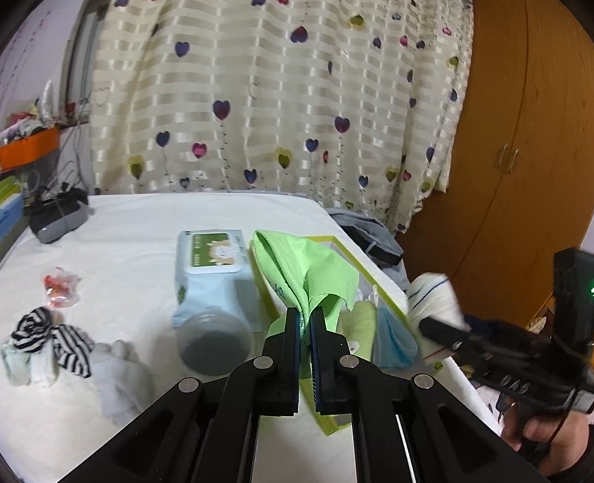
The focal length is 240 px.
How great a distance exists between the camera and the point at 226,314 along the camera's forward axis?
0.204m

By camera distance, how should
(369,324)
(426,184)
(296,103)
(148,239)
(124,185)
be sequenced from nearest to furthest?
1. (369,324)
2. (148,239)
3. (124,185)
4. (296,103)
5. (426,184)

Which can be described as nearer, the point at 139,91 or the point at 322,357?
the point at 322,357

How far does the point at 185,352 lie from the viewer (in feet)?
0.542

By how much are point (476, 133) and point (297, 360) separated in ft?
3.489

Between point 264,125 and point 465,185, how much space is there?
2.642 ft

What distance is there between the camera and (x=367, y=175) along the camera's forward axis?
911 millimetres

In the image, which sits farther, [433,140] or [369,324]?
[433,140]

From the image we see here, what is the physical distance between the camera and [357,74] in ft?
2.244

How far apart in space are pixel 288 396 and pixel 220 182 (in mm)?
776

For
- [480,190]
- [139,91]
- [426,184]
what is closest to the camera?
[139,91]

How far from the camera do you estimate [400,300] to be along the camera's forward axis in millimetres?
354

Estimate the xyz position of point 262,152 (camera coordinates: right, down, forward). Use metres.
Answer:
(-0.109, -0.280, 0.719)

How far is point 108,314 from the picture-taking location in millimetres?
223

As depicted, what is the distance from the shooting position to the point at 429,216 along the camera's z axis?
97.1 cm

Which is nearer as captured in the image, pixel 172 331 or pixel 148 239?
pixel 172 331

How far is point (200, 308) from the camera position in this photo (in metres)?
0.216

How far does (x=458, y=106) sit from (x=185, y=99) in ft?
3.304

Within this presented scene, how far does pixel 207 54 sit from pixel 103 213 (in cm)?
51.6

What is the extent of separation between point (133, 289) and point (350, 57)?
90.0cm

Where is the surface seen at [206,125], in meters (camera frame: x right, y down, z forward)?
(-0.274, -0.353, 0.629)

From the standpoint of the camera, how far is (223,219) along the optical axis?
1.513 ft

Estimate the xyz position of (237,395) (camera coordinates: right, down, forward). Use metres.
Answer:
(-0.018, 0.046, 0.060)
